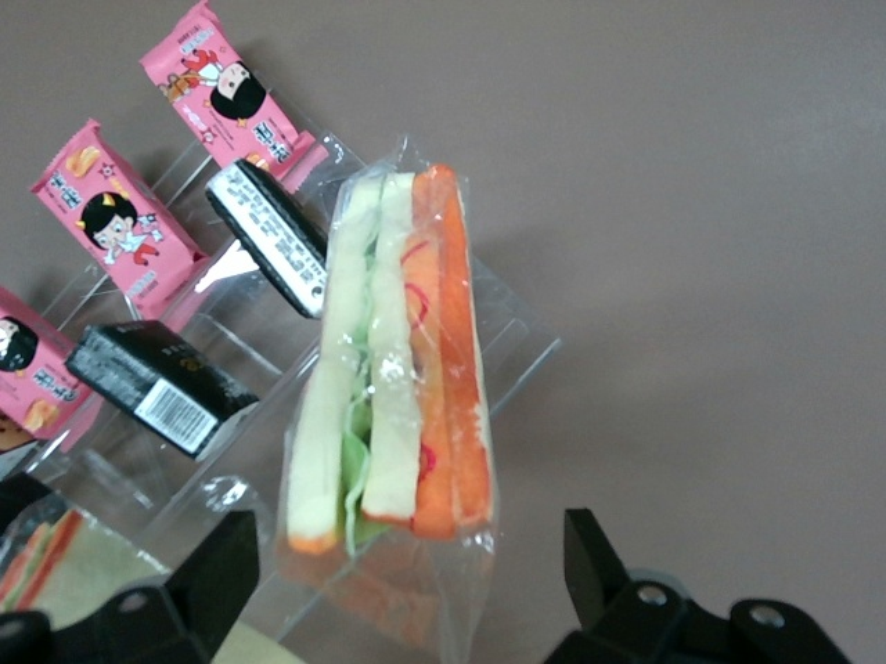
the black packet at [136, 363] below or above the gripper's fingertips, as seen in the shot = above
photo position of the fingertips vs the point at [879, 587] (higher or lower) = higher
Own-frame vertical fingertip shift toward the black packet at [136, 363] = up
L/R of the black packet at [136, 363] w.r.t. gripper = left
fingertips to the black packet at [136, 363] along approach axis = 9 cm
